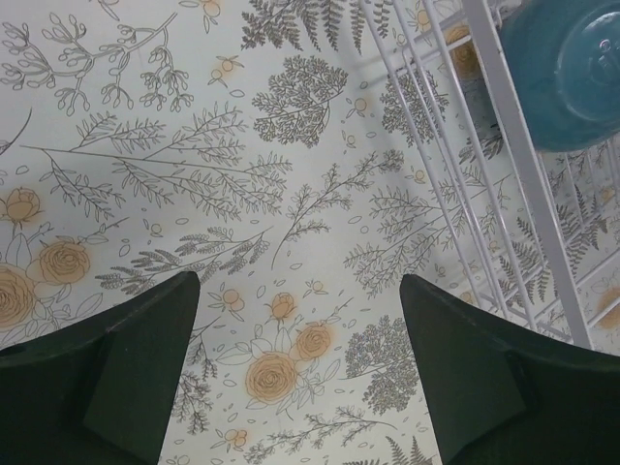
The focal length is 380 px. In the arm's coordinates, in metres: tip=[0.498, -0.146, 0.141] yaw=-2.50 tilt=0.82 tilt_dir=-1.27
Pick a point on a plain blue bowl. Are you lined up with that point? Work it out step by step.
Plain blue bowl: pixel (560, 43)
Where the gripper would land if lowered straight down: (242, 243)
Error right in the picture ≈ 0.182 m
Error up in the picture ≈ 0.127 m
Picture right, in the arm's axes = (cos(yaw), sin(yaw)) = (cos(-2.50), sin(-2.50)) = (-0.801, -0.598)
Picture up, in the arm's axes = (-sin(yaw), cos(yaw)) = (0.598, -0.801)
Move = error right × picture right + error up × picture up = 0.182 × (-0.801, -0.598) + 0.127 × (0.598, -0.801) = (-0.070, -0.211) m
Target = tip + move = (0.498, -0.146) + (-0.070, -0.211) = (0.428, -0.357) m
Length of the move = √((-0.070)² + (-0.211)²) = 0.222 m
Lined up (within 0.02 m)? 0.222 ≥ 0.02, so no
